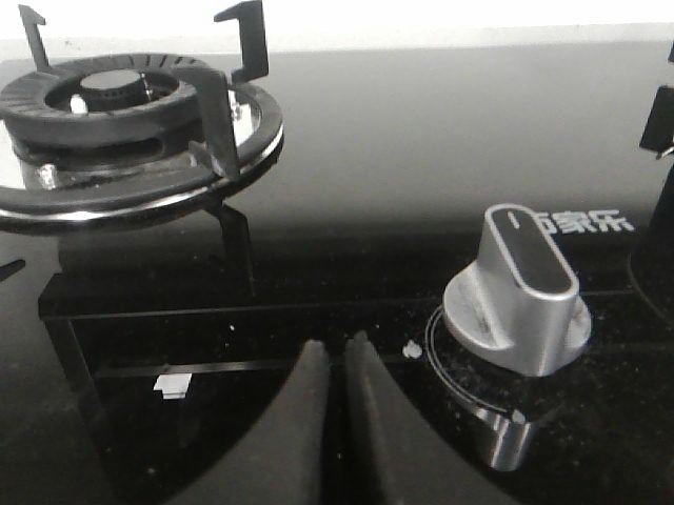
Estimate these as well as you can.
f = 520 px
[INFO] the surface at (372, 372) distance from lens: 3.6 inches
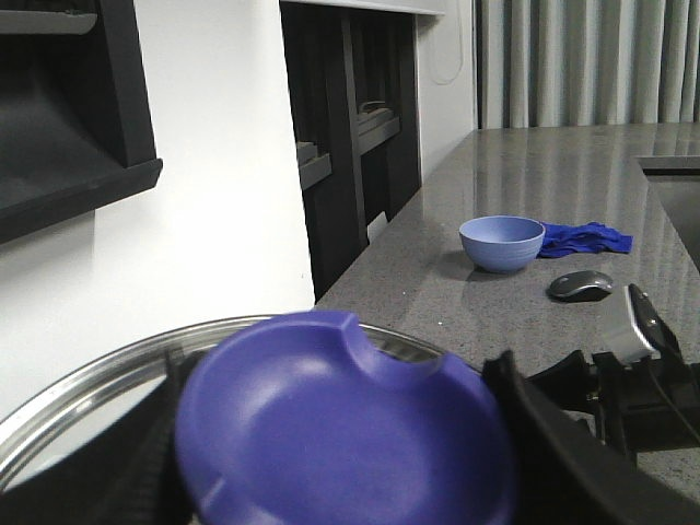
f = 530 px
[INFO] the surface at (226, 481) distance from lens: 3.1 inches
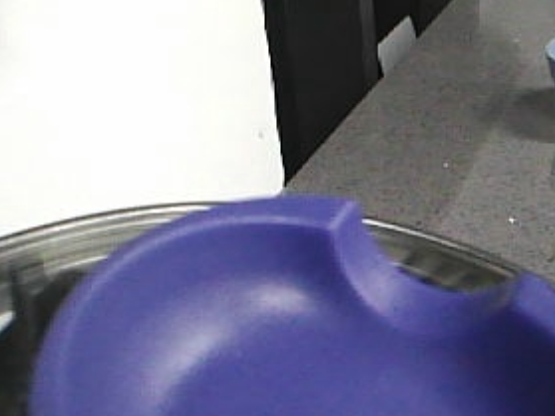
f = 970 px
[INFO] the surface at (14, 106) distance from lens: 22.4 inches
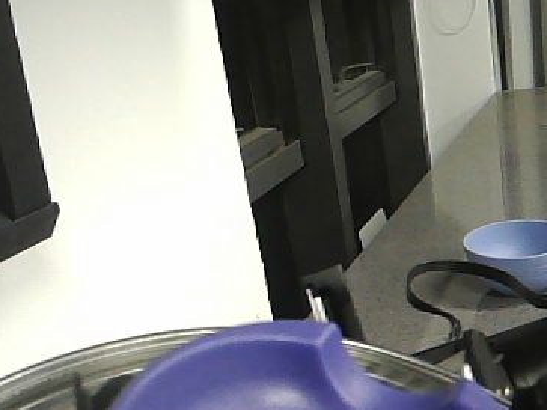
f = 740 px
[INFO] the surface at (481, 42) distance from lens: 100.2 inches
